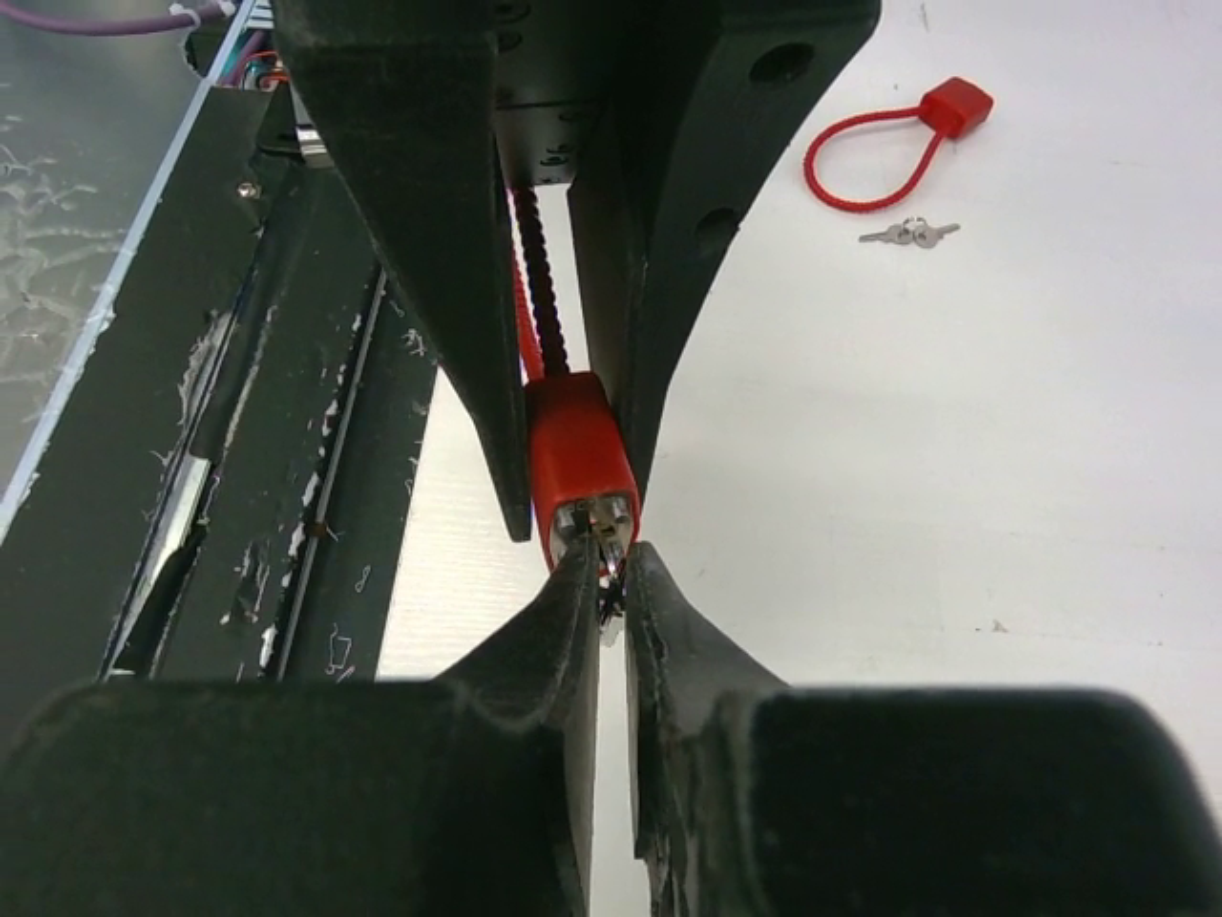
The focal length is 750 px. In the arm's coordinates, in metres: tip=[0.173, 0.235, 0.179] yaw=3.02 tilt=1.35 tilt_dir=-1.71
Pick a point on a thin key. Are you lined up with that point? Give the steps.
Thin key: at (927, 237)
Going straight down, the gripper lands at: (583, 709)
Gap right in the picture: about 0.192 m
Gap up in the picture: about 0.262 m
Picture right, in the arm's axes = (cos(yaw), sin(yaw)) = (cos(3.02), sin(3.02)) = (-0.993, 0.121)
Picture up, in the arm's axes = (-sin(yaw), cos(yaw)) = (-0.121, -0.993)
Move = gap right * picture right + gap up * picture up = 0.192 * (-0.993, 0.121) + 0.262 * (-0.121, -0.993) = (-0.222, -0.237) m
Target = tip + move = (0.173, 0.235) + (-0.222, -0.237) = (-0.049, -0.002) m
Length of the move = sqrt((-0.222)^2 + (-0.237)^2) = 0.325 m
Lined up (within 0.02 m)? 0.325 >= 0.02, so no
